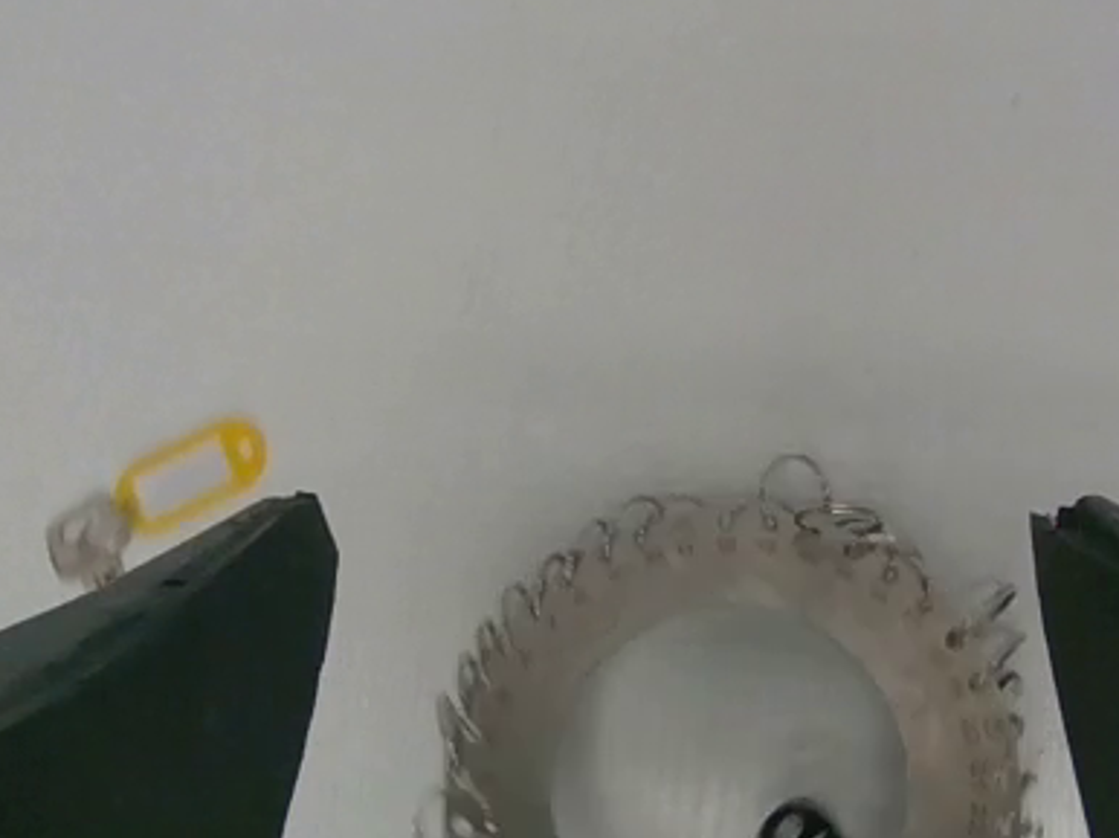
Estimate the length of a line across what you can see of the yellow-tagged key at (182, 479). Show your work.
Real size: about 4.7 cm
Edges: (125, 509), (262, 440)
Size in pixels = sqrt((262 - 125)^2 + (509 - 440)^2) = 153 px
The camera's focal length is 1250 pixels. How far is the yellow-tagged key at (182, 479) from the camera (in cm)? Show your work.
Depth = focal length * real size / size in pixels = 1250 * 4.7 / 153 = 38.4 cm
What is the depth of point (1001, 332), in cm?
34.3
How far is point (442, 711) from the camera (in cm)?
34.5
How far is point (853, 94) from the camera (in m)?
0.368
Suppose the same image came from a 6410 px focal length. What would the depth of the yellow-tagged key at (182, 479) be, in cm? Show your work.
Depth = focal length * real size / size in pixels = 6410 * 4.7 / 153 = 196.9 cm
